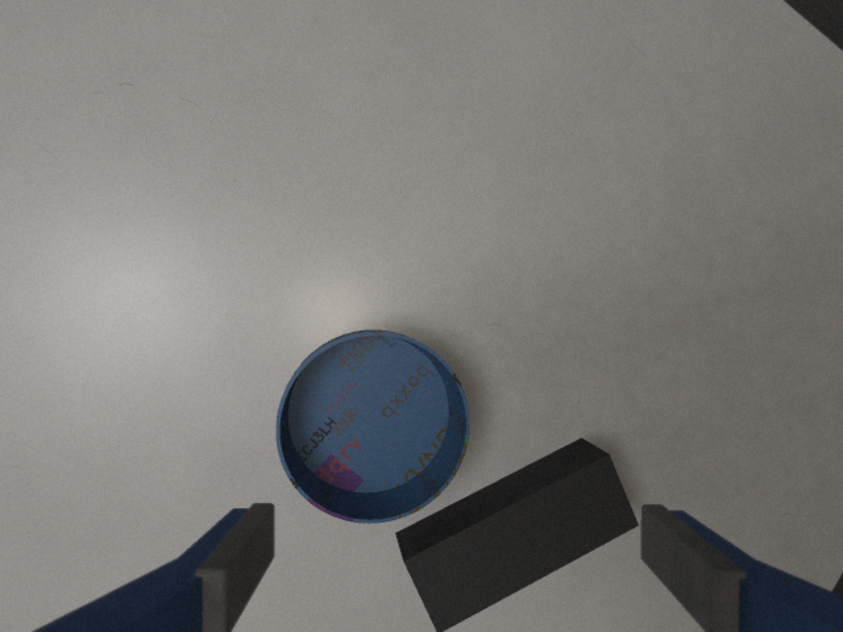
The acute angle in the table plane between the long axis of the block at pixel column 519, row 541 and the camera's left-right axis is 24 deg.
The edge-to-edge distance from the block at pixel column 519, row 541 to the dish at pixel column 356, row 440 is 0.022 meters.
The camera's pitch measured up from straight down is 10 deg.
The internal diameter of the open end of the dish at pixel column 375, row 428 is 0.085 meters.
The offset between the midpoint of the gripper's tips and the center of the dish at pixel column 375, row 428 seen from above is 0.011 meters.
